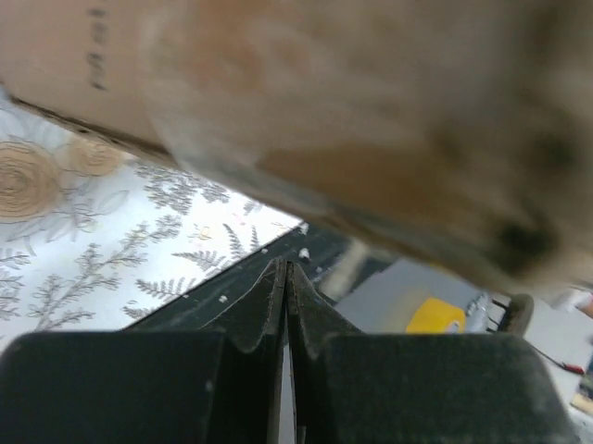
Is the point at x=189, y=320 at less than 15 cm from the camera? no
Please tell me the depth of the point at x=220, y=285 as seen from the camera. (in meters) Estimated at 0.286 m.
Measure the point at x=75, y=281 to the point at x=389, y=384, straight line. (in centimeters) Approximately 22.6 cm.
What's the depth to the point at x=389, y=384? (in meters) Close to 0.031 m.
